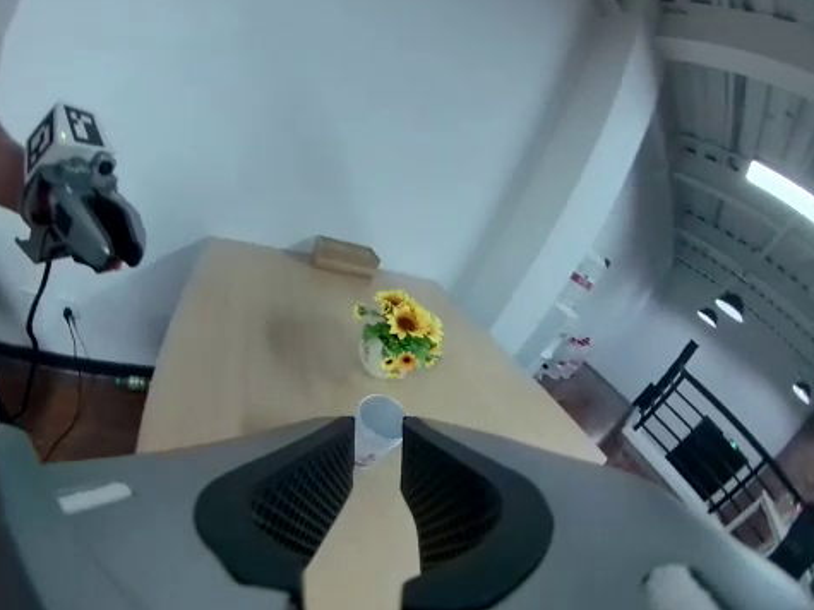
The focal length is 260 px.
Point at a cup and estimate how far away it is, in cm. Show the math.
Position in the image: (384, 429)
Edges: (379, 394), (379, 458)
Span in the image = 458 - 394 = 64 px
Actual span ≈ 9.0 cm
Distance = focal length · actual span / span in the image = 260 · 9.0 / 64 = 36.6 cm
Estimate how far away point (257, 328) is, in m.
0.526
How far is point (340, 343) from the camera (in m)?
0.593
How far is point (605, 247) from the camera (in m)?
1.788
